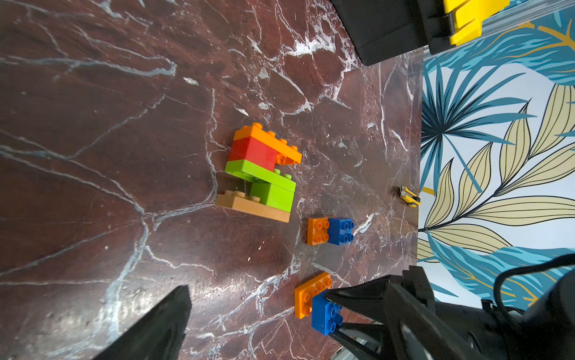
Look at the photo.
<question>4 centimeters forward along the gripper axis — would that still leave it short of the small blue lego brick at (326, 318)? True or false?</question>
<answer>True</answer>
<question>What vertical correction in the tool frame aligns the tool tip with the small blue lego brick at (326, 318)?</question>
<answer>Move 13.8 centimeters down.</answer>
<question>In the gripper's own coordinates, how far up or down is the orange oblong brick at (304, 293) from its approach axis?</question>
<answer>Go 14.1 centimeters down.</answer>
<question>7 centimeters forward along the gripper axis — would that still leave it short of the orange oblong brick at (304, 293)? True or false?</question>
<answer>True</answer>
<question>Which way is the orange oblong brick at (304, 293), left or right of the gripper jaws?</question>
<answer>Looks like right.</answer>
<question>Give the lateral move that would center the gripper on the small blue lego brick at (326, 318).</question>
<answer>About 4.4 centimeters to the right.</answer>
